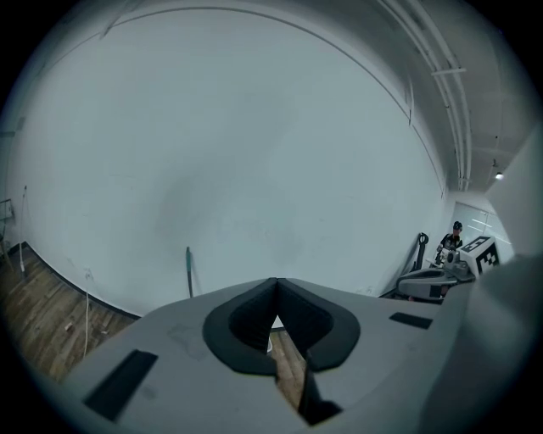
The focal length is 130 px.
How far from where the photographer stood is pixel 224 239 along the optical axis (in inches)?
21.48

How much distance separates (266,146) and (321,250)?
61.9 cm

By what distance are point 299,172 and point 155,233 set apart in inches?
27.46

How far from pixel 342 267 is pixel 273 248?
56.3cm

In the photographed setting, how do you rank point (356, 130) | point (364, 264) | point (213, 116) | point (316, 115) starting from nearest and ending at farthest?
point (213, 116)
point (316, 115)
point (356, 130)
point (364, 264)

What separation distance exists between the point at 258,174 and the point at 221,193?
17.1cm

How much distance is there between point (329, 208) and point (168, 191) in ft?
2.462

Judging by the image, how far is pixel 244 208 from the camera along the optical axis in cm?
53.5

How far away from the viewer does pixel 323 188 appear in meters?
0.607

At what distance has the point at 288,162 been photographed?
20.74 inches

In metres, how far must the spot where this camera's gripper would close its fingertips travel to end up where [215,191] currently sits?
0.469

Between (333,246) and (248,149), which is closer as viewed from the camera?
(248,149)

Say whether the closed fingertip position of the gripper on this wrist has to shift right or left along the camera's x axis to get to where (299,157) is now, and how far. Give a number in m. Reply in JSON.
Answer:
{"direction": "right", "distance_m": 0.099}

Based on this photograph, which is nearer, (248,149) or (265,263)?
(248,149)

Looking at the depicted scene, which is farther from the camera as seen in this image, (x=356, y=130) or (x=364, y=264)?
(x=364, y=264)

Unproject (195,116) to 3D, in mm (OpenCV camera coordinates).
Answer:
(-302, -383, 370)

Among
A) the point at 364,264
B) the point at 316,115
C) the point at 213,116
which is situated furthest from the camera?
the point at 364,264

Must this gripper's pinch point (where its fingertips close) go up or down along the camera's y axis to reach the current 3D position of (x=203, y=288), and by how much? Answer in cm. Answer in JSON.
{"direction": "down", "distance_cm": 33.4}

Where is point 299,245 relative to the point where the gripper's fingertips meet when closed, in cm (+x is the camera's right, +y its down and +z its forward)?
(12.1, 10.1, 55.4)

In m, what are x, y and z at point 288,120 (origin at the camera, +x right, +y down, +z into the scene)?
(0.060, -0.408, 0.471)

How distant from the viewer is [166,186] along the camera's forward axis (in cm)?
41.4

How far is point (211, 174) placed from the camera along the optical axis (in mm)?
457

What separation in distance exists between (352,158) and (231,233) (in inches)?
28.66

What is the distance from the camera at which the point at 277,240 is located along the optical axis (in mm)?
621

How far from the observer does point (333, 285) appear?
0.859 metres

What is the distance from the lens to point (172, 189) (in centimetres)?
42.4

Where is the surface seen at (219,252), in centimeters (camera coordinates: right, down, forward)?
(-25.6, 16.6, 55.5)
